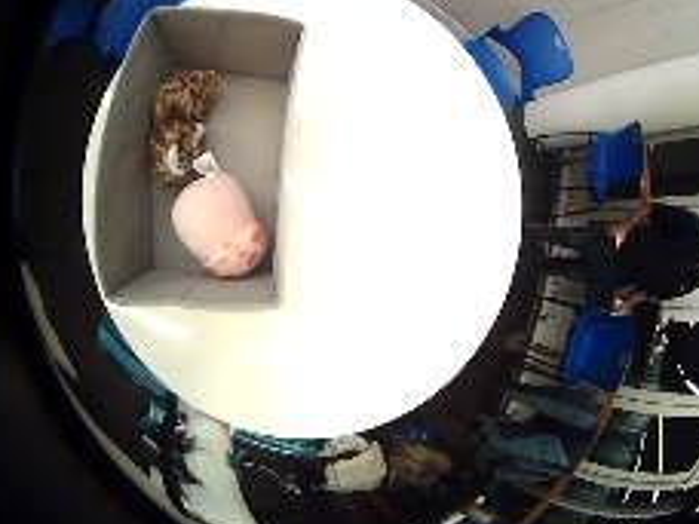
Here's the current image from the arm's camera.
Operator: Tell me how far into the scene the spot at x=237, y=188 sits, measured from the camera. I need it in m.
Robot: 0.303 metres from the camera.
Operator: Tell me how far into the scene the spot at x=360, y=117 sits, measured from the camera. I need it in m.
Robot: 0.395 metres from the camera.
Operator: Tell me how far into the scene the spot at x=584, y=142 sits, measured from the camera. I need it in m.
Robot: 1.077 metres from the camera.
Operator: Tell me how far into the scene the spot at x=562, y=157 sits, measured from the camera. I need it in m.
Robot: 1.805 metres from the camera.
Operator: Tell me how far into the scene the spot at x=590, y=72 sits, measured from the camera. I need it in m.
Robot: 0.695 metres from the camera.
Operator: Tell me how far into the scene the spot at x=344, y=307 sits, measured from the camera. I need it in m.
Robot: 0.463 metres from the camera.
